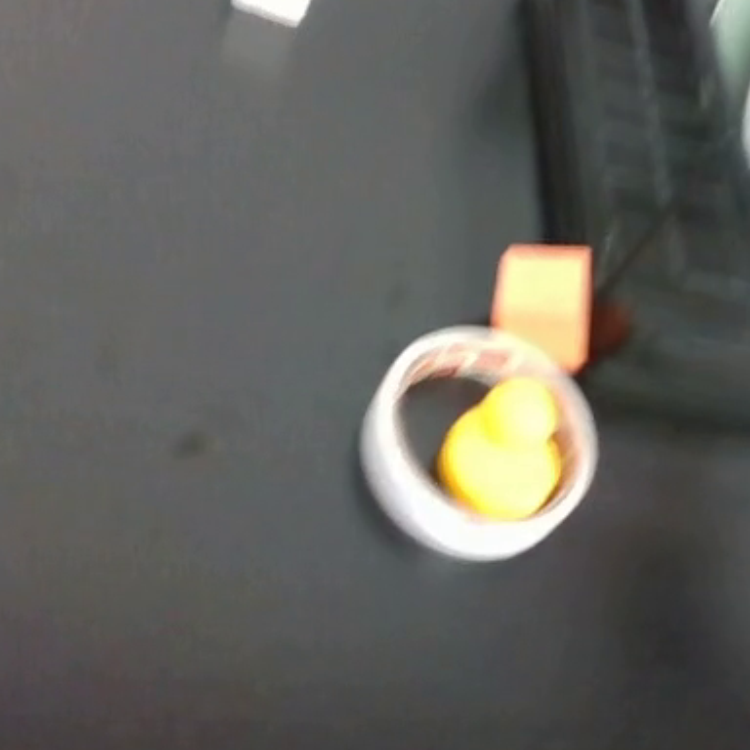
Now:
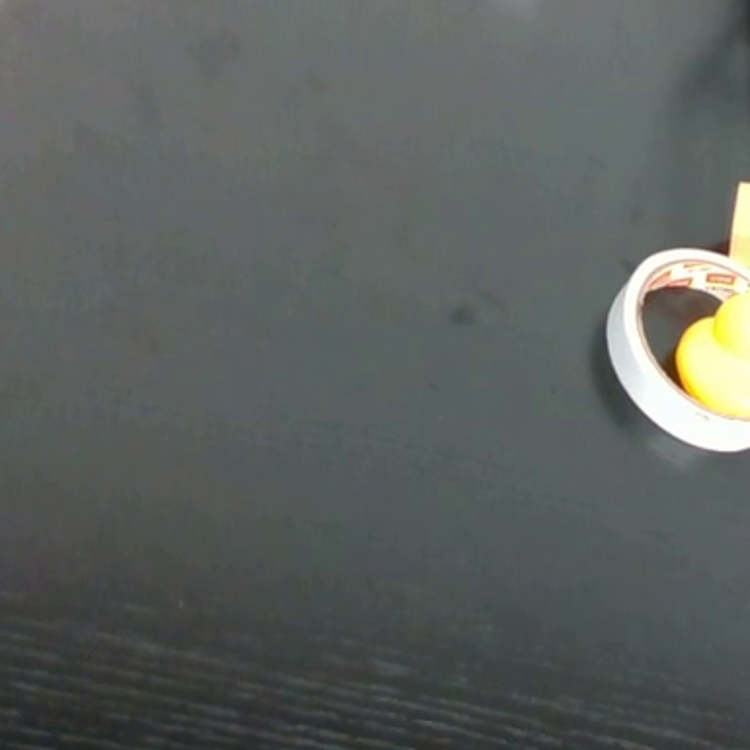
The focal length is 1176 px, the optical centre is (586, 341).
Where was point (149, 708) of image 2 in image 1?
out of view
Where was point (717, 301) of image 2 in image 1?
[486, 388]
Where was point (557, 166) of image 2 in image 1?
[304, 249]
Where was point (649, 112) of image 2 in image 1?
[409, 173]
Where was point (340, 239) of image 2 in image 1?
[39, 372]
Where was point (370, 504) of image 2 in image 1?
[80, 693]
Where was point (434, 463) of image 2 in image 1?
[160, 628]
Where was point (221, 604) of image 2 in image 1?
out of view
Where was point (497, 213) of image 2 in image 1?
[232, 314]
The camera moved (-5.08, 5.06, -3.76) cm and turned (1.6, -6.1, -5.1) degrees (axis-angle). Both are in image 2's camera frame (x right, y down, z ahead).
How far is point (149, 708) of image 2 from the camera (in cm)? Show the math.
Match in image 1: out of view, so can't triangulate
Depth by eye ≈ 35.9 cm
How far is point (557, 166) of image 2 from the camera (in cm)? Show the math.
Match in image 1: (304, 249)
Lens distortion: small
Corrected for the turn = (304, 249) rotated by (-1.6, 6.1, 5.1) degrees = (441, 265)
Disparity in x = 441 - 557 = -116 px
Pixels from centre = 441 - 586 = -145 px
Depth = (focal length × move right - pixels from centre × move ahead) / disparity = (1176 × (-5.08) - (-145) × (-3.76)) / (-116) = (-5974.08 - 545.2) / (-116) = -6519.28 / (-116) = 56.2 cm
